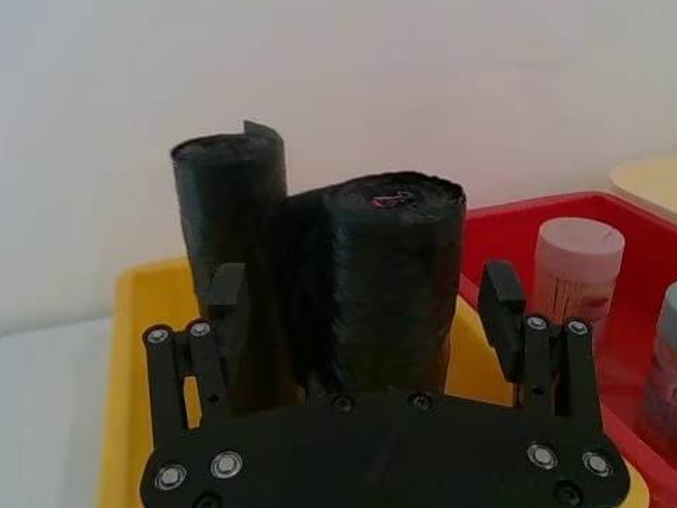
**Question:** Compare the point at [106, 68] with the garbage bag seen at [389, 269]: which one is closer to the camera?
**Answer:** The garbage bag seen at [389, 269].

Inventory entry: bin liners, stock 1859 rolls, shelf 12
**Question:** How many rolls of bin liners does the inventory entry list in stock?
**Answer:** The entry lists 1859 rolls in stock.

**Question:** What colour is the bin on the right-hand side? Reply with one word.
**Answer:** Red

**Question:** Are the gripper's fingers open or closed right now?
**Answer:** They're open.

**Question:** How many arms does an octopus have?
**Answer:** An octopus has eight arms.

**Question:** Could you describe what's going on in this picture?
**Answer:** A black two-fingered gripper reaches towards two dark rolls, which look like rolled plastic bags, standing in a yellow container. Beside it is a red container holding small capped containers, one of which seems to have toothpicks inside. Behind everything is a plain, pale wall.

